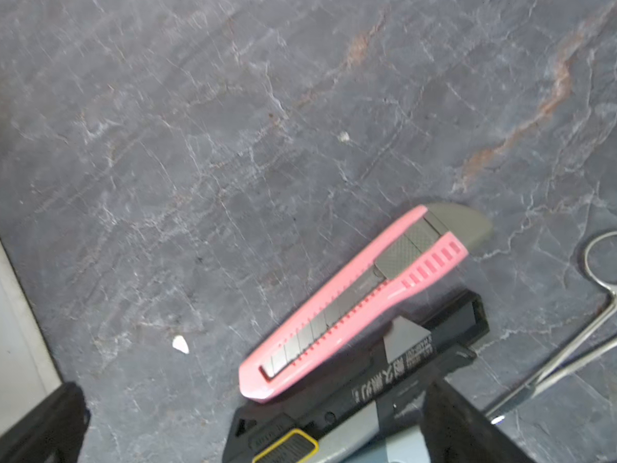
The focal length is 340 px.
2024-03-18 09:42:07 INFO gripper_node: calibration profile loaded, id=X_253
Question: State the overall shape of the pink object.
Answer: Long and narrow

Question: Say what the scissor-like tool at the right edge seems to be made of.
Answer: Shiny metal

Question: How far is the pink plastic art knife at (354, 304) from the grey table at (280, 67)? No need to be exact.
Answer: 157 mm

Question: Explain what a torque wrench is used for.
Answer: A torque wrench is used to tighten bolts or nuts to a specific torque.

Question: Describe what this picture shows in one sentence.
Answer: A pink utility knife lies on a grey marbled surface beside a black tool with white lettering and a scissor-like metal tool, with dark gripper tips at the bottom edge.

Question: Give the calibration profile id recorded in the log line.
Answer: X_253

